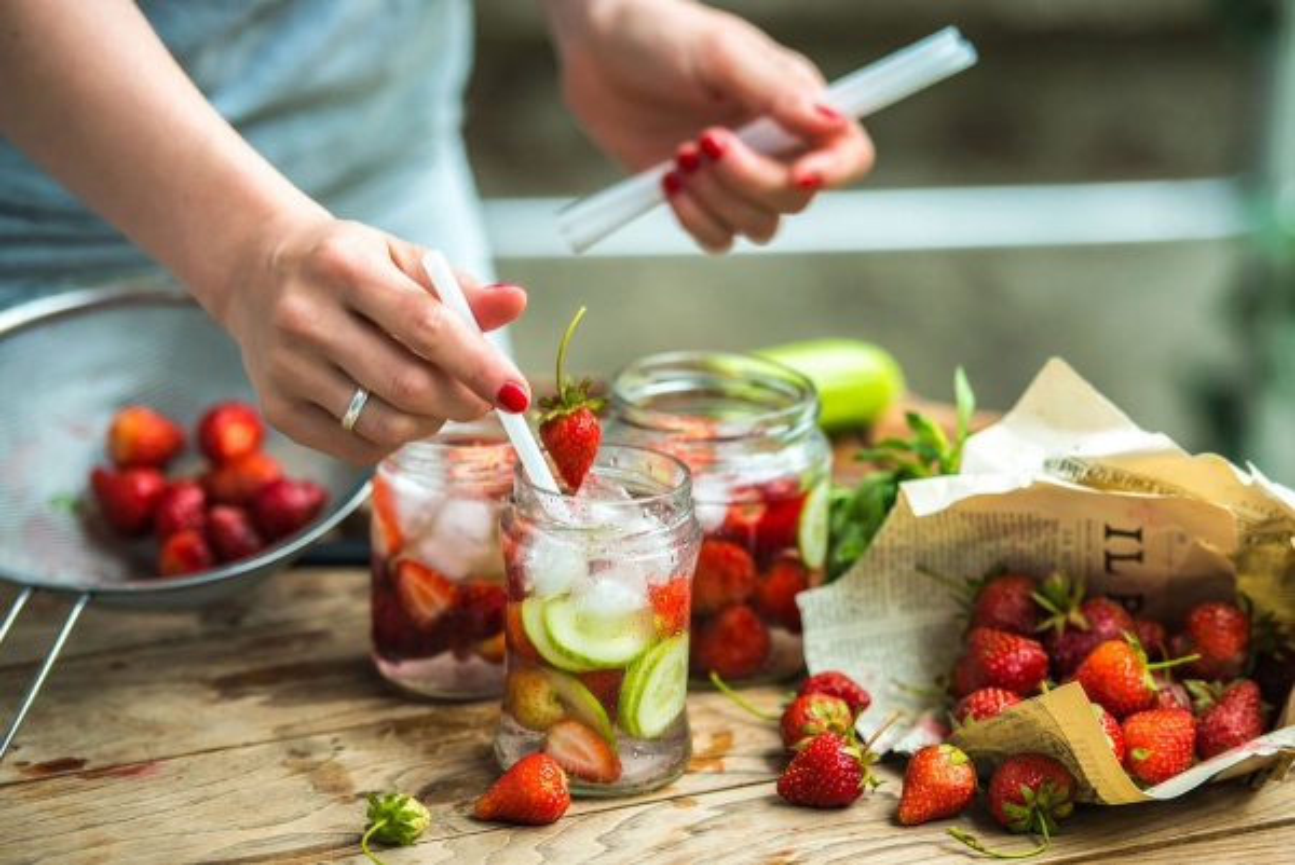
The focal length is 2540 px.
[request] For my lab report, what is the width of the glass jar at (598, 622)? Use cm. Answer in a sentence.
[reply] The physical width of the glass jar at (598, 622) comes out to 6.0 cm.
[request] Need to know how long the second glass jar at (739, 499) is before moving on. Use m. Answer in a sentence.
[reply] Taking its longest dimension, the second glass jar at (739, 499) measures about 0.124 m.
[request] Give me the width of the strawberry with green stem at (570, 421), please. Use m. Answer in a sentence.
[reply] For the strawberry with green stem at (570, 421), the width is 0.019 m.
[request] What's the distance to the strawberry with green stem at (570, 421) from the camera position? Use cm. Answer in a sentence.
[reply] The strawberry with green stem at (570, 421) sits 85.4 cm from the camera.
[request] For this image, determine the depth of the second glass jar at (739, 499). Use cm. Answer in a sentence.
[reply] The second glass jar at (739, 499) appears at a camera distance of 94.0 cm.
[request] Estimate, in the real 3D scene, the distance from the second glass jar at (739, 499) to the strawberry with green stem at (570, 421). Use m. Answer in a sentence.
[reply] The distance separating the second glass jar at (739, 499) and the strawberry with green stem at (570, 421) is roughly 0.109 m.
